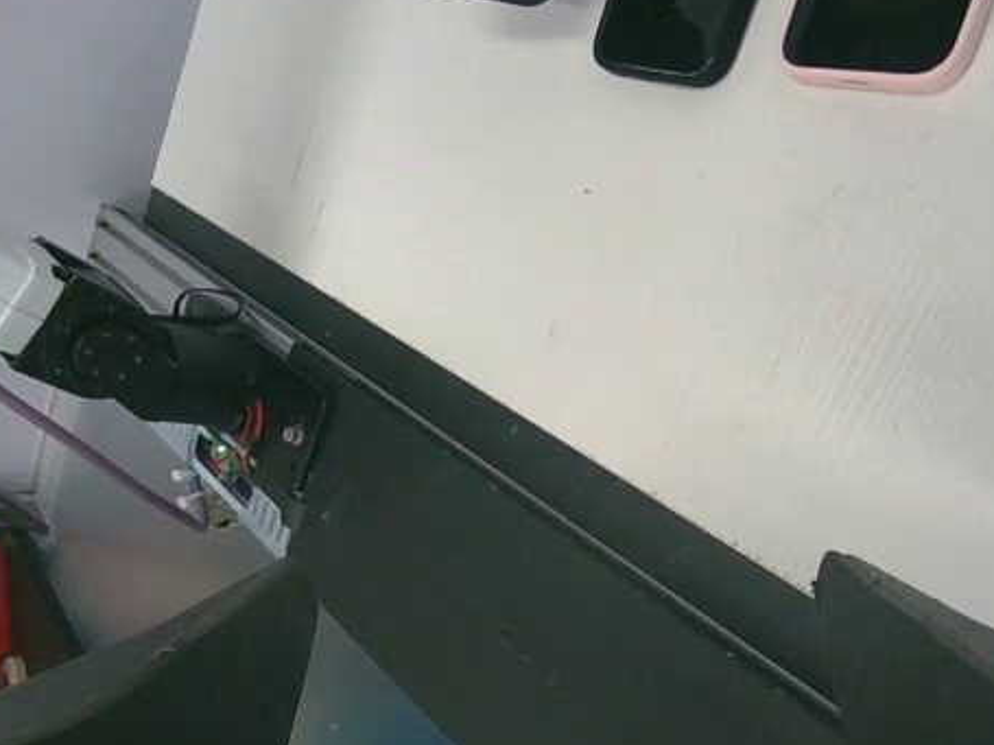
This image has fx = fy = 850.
forward fingertip travel left to the phone case at column 947, row 75: 21.5 cm
lateral correction for the phone case at column 947, row 75: Right
